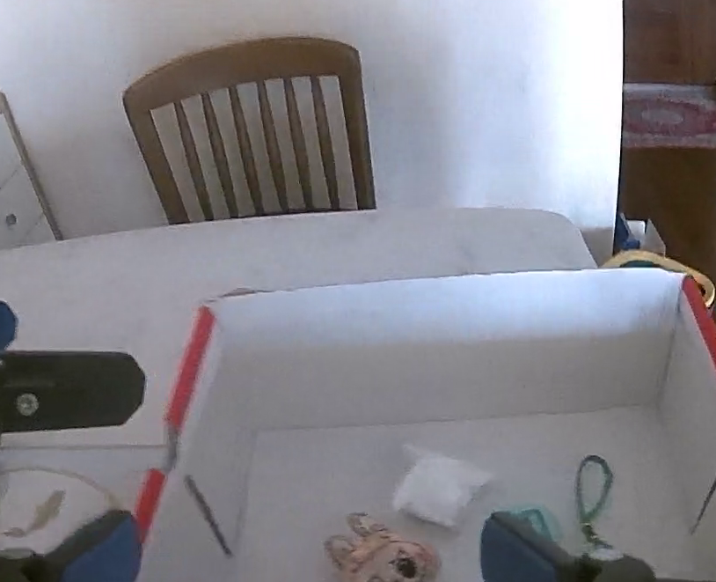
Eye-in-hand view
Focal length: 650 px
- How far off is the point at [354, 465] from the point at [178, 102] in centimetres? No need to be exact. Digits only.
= 97
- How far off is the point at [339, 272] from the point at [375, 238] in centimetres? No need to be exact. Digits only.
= 6
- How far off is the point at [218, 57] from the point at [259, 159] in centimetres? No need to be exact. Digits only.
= 23
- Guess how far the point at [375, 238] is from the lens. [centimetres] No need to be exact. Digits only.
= 60
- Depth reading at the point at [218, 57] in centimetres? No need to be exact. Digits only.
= 113
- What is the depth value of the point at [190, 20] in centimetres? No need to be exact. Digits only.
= 117
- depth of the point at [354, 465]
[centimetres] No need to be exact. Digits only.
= 39
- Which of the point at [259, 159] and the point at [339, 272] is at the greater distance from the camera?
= point at [259, 159]
